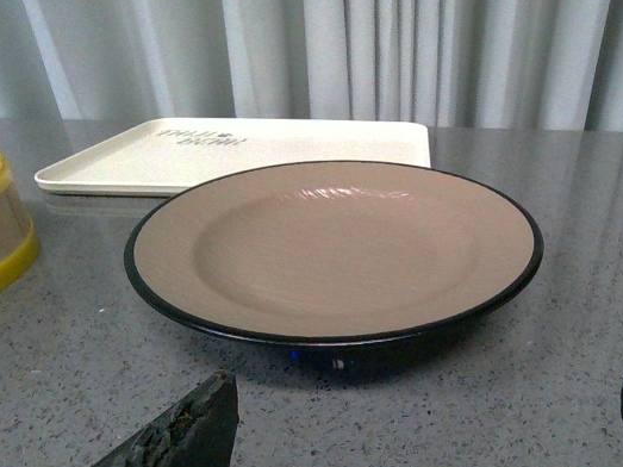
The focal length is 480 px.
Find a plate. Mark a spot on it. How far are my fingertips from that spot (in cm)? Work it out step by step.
Where the fingertips would meet: at (417, 387), depth ~ 10.0 cm
Plate: at (304, 254), depth ~ 30.5 cm
Ahead = object depth - fingertip depth = 30.5 - 10.0 = 20.5 cm
Right of the fingertips ~ -5.7 cm
Down from the fingertips ~ -4.0 cm
Total distance = sqrt(ahead**2 + right**2 + down**2) = sqrt(20.5**2 + (-5.7)**2 + (-4.0)**2) = 21.7 cm
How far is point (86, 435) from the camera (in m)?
0.199
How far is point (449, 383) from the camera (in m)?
0.228
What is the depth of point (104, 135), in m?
0.649
